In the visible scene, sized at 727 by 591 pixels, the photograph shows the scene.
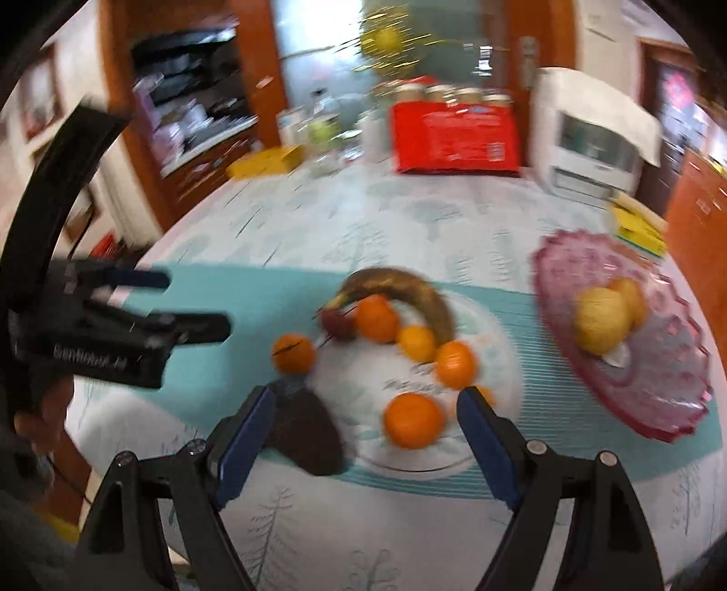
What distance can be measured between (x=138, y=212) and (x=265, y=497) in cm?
155.9

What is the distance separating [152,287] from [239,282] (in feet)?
0.579

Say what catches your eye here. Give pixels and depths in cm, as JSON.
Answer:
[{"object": "orange", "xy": [413, 420], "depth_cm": 17.9}]

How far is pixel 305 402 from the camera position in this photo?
185 millimetres

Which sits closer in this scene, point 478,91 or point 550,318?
point 550,318

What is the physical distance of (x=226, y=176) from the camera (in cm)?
153.0

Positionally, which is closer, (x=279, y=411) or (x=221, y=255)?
(x=279, y=411)

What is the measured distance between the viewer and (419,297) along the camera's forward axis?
10.75 inches

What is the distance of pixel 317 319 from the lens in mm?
299

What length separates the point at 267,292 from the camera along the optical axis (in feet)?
1.101

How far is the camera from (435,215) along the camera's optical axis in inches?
16.93

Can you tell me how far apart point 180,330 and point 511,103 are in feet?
2.544

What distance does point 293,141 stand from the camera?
690mm

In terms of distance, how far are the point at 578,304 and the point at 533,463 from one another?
0.737 ft

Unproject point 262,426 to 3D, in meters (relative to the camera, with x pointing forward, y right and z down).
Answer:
(0.095, -0.040, 0.050)

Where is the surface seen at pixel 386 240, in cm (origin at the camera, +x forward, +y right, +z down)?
(38.8, 3.2, -7.7)

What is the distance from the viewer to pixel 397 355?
0.850 ft

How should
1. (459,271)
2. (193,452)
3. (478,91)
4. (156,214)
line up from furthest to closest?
(156,214) → (478,91) → (459,271) → (193,452)
